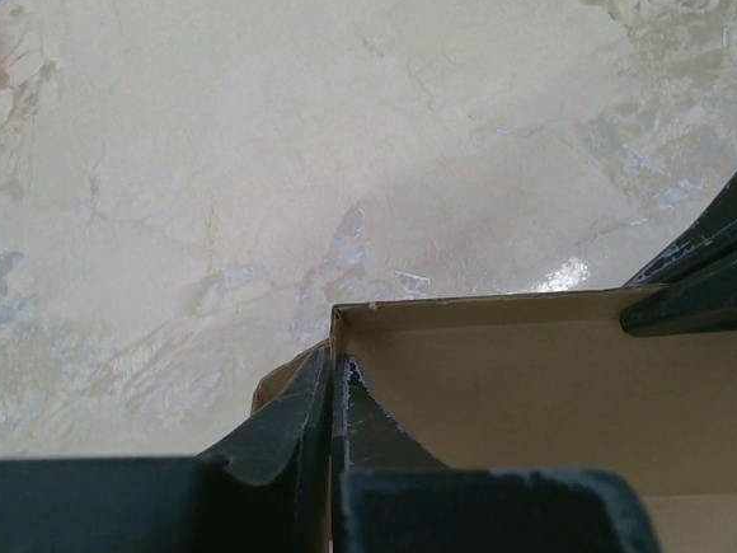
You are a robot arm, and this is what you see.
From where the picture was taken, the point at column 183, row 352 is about 0.297 meters away.
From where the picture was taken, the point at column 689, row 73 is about 0.320 meters away.
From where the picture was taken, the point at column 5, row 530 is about 0.030 meters away.
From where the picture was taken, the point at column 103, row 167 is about 0.351 meters away.
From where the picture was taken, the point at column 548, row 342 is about 0.165 meters away.
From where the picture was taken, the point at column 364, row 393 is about 0.109 meters away.
